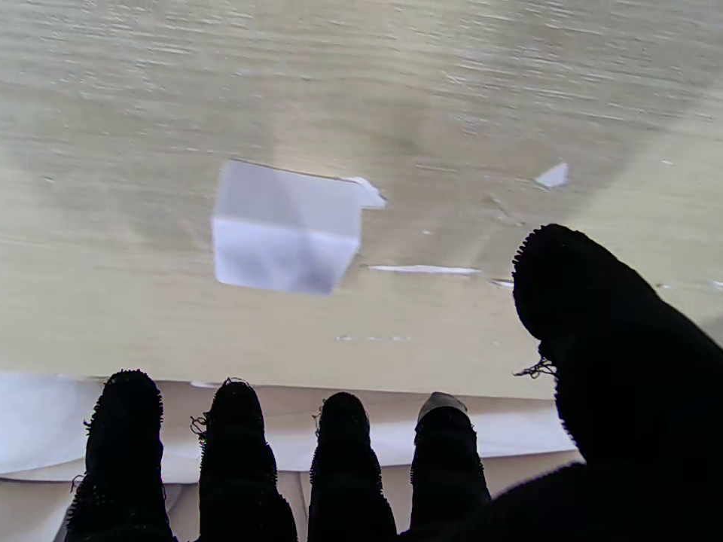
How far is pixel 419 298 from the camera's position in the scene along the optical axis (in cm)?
28.4

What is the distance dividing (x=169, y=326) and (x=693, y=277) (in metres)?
0.373

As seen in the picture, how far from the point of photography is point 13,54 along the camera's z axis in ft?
0.398

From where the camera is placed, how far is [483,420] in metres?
0.577

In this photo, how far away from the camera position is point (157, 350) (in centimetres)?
40.5

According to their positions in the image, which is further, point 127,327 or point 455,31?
point 127,327

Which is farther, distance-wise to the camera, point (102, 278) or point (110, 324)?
point (110, 324)

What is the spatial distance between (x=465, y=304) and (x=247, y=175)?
0.609ft

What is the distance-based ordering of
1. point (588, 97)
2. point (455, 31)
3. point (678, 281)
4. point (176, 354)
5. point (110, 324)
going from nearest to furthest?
point (455, 31) < point (588, 97) < point (678, 281) < point (110, 324) < point (176, 354)

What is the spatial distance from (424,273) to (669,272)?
0.141 meters

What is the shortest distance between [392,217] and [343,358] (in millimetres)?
254

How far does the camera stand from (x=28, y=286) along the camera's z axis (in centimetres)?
27.6

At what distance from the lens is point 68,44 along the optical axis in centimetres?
11.9

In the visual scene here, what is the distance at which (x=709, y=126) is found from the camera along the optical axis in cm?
14.9

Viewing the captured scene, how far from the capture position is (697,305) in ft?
0.954

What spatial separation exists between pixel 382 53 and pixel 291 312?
0.221 metres

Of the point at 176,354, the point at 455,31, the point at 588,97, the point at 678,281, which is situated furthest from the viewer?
the point at 176,354

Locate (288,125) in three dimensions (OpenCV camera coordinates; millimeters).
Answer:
(-27, -53, 149)

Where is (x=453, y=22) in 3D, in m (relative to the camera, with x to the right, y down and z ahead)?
(0.025, -0.069, 0.116)

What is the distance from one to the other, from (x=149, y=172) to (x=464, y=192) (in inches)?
5.35

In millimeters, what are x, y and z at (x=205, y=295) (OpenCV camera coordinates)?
(-111, 17, 286)

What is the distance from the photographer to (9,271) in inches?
10.03

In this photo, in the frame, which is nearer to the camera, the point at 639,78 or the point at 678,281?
the point at 639,78
